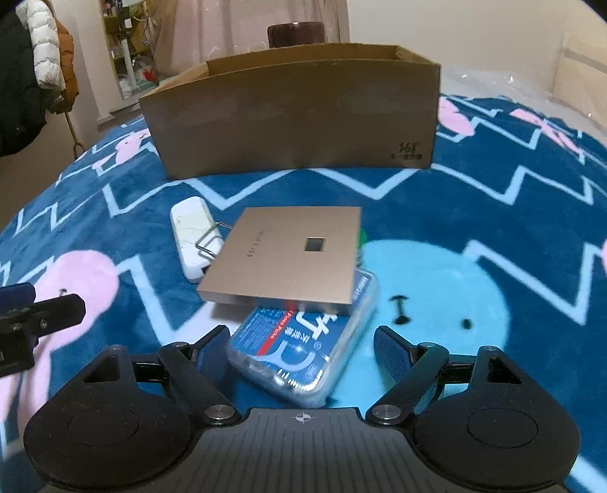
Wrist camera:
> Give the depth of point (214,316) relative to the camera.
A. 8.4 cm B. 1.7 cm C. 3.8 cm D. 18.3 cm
D
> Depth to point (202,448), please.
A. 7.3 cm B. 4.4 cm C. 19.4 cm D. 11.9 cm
B
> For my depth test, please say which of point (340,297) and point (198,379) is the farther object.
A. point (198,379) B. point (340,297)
B
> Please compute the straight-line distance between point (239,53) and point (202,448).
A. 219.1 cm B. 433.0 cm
A
